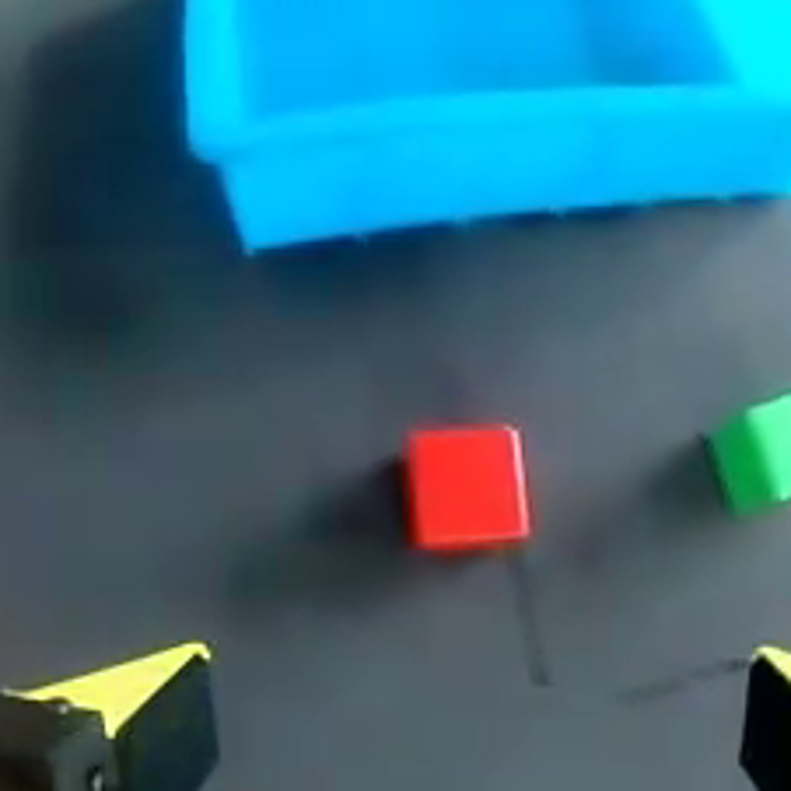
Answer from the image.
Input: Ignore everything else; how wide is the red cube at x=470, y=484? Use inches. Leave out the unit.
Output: 1.3
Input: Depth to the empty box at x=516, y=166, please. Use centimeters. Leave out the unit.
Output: 21.5
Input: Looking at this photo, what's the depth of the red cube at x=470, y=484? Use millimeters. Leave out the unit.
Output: 195
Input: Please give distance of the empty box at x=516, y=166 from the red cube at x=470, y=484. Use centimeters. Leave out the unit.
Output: 9.5
